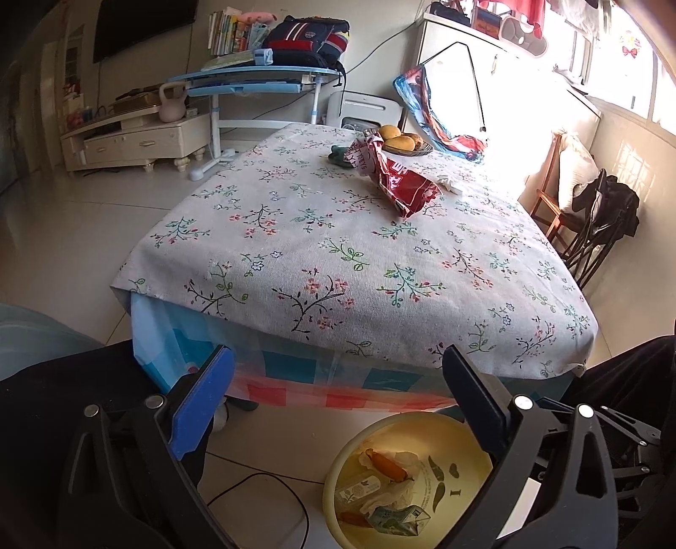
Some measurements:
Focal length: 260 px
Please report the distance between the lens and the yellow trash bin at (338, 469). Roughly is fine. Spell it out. Twenty-two centimetres.
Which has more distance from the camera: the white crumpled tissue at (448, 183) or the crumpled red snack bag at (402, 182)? The white crumpled tissue.
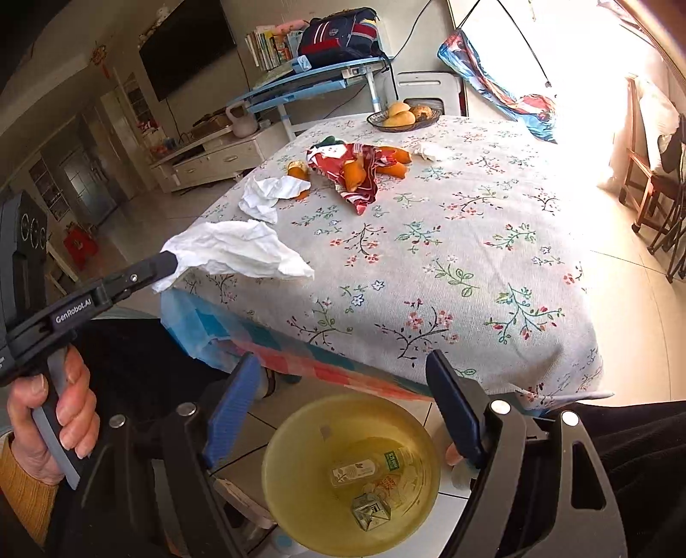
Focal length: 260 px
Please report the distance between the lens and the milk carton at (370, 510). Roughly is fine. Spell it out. Twenty-eight centimetres.
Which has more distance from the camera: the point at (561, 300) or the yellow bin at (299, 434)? The yellow bin at (299, 434).
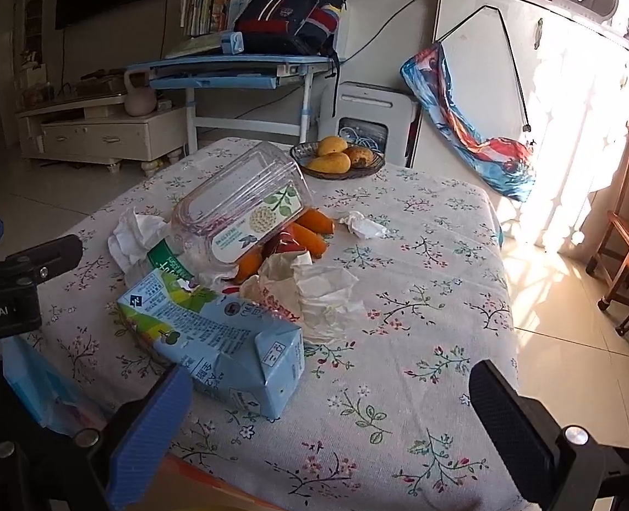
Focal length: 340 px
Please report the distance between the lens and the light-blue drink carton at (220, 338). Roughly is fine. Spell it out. Nineteen centimetres.
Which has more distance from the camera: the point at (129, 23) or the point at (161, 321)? The point at (129, 23).
